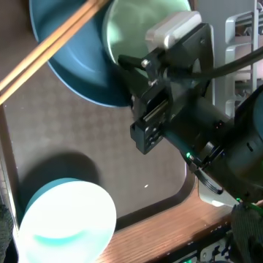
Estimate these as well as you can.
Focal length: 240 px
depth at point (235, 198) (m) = 0.21
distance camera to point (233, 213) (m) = 0.09
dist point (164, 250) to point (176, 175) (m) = 0.14
